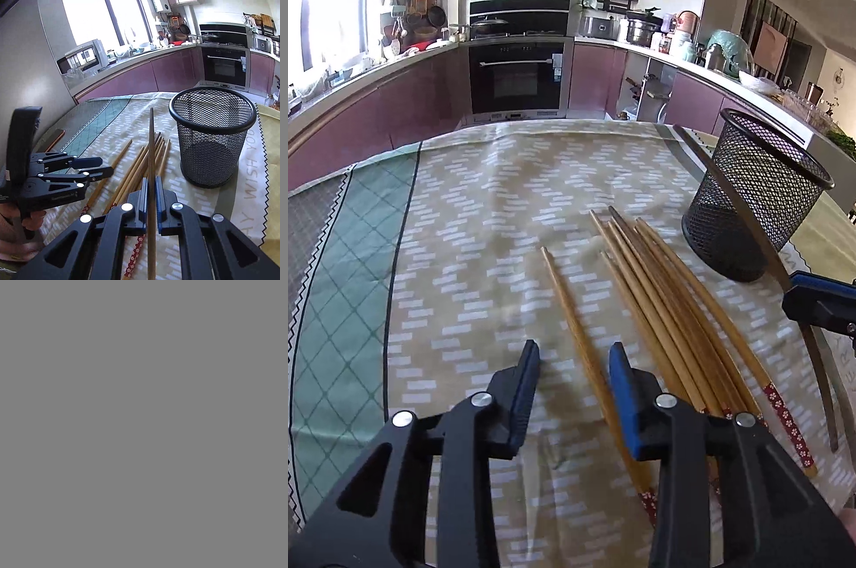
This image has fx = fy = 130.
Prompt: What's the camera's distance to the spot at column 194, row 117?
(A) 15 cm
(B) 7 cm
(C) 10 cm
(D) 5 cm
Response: A

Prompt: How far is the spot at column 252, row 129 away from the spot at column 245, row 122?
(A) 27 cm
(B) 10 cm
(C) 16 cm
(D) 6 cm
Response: C

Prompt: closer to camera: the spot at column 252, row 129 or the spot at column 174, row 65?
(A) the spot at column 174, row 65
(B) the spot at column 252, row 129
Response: B

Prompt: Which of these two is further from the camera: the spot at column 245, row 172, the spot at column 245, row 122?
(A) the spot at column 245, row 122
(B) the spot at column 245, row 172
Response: B

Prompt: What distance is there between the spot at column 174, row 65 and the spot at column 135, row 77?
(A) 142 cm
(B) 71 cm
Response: B

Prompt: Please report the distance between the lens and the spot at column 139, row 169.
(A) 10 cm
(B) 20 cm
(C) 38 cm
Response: B

